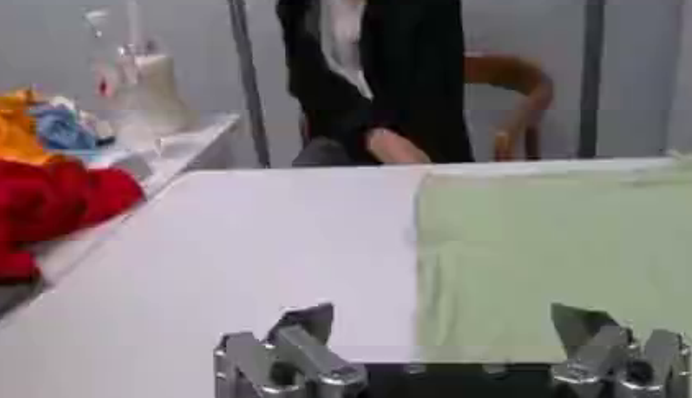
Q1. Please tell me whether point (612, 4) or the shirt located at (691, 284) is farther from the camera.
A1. Point (612, 4).

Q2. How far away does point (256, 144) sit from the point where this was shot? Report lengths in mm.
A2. Approximately 2218 millimetres.

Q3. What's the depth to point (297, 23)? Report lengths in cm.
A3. Approximately 120.6 centimetres.

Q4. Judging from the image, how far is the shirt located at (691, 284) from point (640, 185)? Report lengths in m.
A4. Approximately 0.208 metres.

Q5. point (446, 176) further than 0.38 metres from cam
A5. Yes.

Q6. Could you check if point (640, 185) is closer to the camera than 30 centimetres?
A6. No.

